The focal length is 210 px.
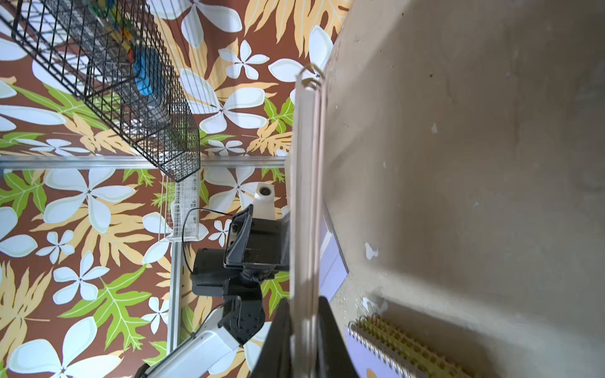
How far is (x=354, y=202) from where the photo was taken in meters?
0.32

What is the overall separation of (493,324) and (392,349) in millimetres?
91

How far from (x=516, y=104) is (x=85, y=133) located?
90.7cm

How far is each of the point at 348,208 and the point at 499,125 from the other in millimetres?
222

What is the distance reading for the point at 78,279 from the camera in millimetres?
679

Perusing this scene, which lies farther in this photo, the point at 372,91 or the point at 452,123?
the point at 372,91

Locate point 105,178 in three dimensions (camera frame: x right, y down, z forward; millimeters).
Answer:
(-710, -34, 769)

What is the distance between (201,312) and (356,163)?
74.9 cm

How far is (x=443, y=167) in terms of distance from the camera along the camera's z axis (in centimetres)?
17.4

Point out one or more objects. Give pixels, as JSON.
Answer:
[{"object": "pink calendars", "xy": [306, 196]}]

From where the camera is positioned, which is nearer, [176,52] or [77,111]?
[176,52]

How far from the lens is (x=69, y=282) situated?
2.203 feet

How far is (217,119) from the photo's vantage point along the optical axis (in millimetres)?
619

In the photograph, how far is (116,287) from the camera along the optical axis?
27.48 inches

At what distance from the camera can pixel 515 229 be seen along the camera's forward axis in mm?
129

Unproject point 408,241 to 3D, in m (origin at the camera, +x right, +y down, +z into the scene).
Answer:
(0.109, 0.050, 0.215)

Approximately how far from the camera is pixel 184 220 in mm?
662

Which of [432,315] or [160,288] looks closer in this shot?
[432,315]
